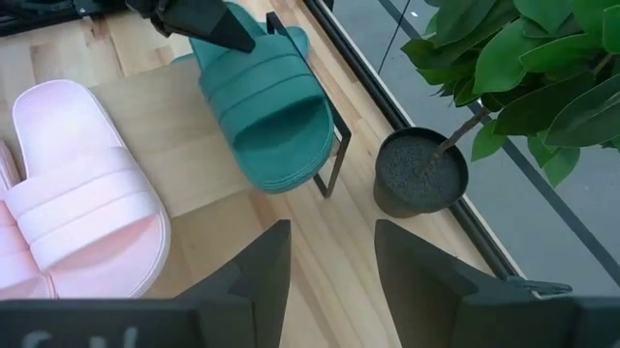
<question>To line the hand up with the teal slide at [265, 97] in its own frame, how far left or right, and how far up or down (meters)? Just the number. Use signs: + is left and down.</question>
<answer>0.046, -0.025</answer>
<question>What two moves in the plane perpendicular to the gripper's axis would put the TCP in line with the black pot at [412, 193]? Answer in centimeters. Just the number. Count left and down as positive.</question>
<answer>-12.6, 10.8</answer>
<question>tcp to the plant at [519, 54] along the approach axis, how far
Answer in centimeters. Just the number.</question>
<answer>5.6</answer>
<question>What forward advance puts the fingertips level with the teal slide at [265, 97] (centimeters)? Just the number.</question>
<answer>18.1</answer>
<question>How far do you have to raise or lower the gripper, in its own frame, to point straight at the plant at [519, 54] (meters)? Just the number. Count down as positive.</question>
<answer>-0.058</answer>
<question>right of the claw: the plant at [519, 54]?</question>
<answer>Yes</answer>
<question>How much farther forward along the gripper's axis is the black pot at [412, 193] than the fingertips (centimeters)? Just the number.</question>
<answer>27.9</answer>
